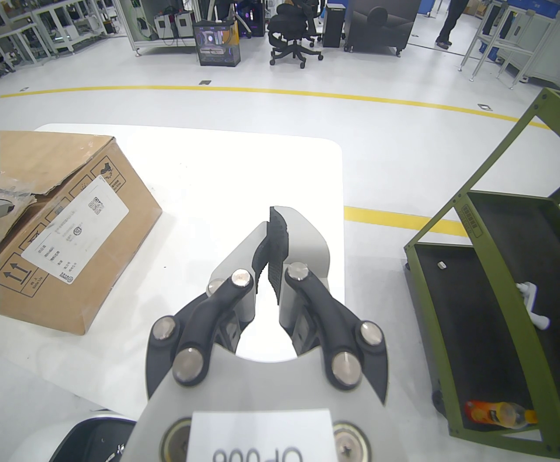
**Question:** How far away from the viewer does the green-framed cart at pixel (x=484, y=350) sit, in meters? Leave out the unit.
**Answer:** 0.654

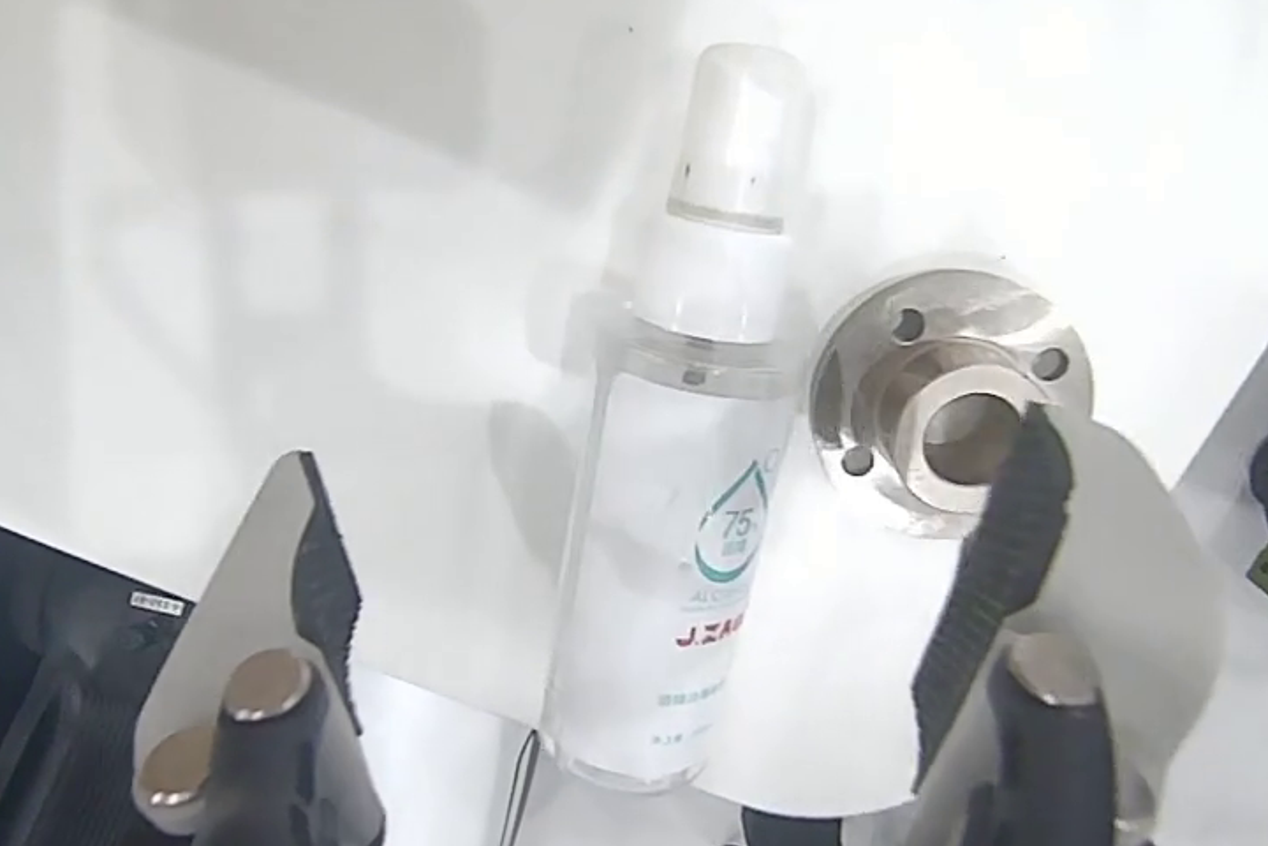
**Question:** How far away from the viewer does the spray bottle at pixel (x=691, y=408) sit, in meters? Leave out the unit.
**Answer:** 0.153

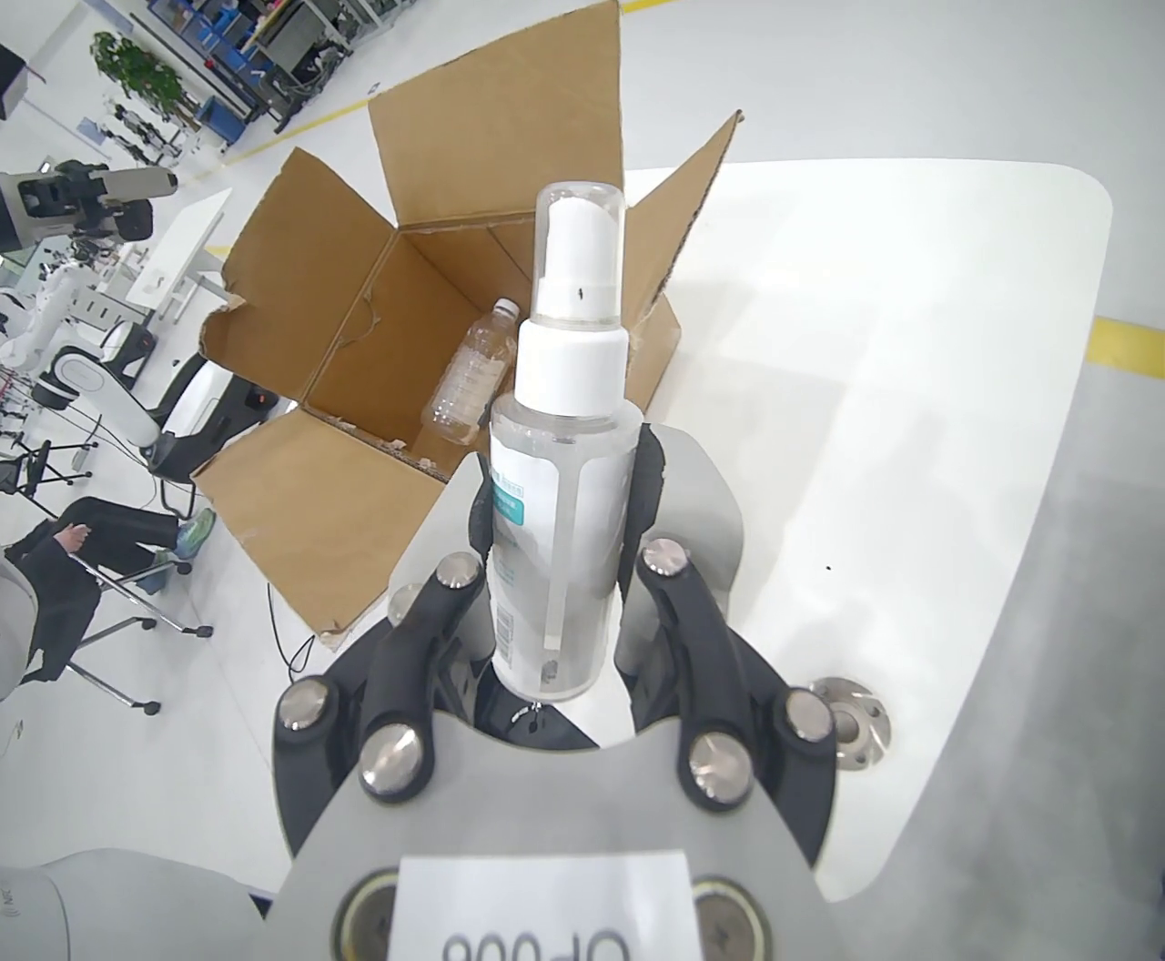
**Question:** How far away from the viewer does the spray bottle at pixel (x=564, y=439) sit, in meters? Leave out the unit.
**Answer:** 0.095

